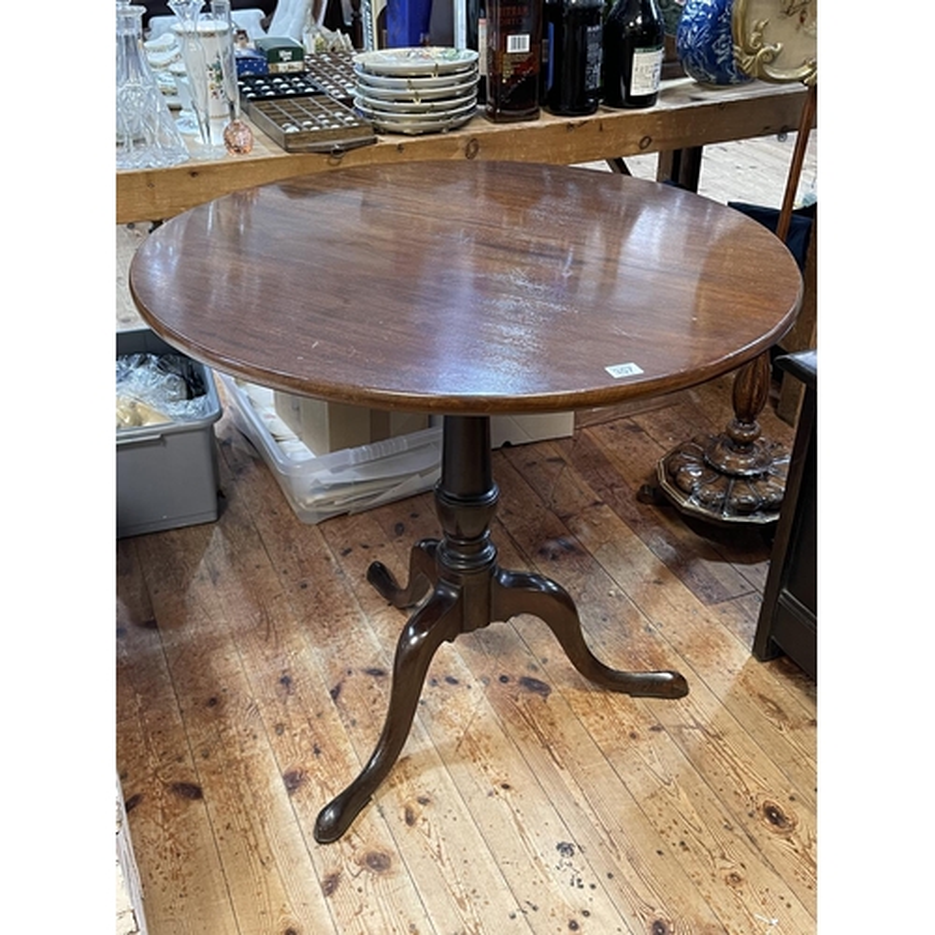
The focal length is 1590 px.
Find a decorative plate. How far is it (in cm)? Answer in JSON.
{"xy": [416, 60], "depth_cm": 267.7}
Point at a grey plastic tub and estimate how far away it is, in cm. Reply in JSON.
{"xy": [165, 459], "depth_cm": 282.2}
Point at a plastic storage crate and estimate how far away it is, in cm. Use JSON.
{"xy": [337, 466], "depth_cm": 293.3}
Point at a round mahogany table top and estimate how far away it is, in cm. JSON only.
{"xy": [466, 285], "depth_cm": 213.6}
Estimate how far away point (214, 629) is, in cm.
267.5
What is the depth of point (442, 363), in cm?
196.5
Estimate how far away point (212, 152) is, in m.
2.643
